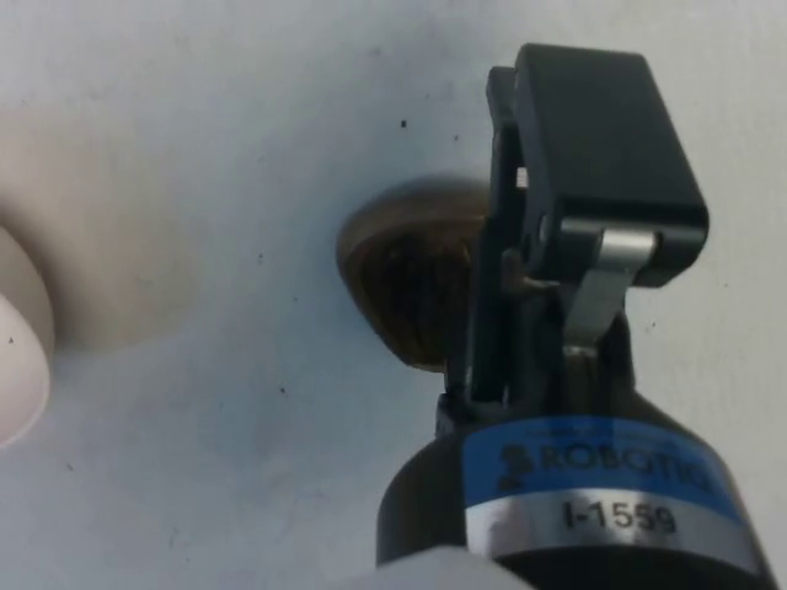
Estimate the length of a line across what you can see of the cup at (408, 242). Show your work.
Real size ≈ 7.2 cm
Edge pixels: (387, 346), (421, 181)
Size in the image = √((421 - 387)² + (346 - 181)²) = 168 px
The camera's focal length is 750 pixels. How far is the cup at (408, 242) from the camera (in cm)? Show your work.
Depth = focal length · real size / size in the image = 750 · 7.2 / 168 = 32.1 cm
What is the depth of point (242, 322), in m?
0.334
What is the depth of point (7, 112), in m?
0.264
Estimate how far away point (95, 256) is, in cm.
30.6
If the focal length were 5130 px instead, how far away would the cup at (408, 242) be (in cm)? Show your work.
Depth = focal length · real size / size in the image = 5130 · 7.2 / 168 = 219.9 cm
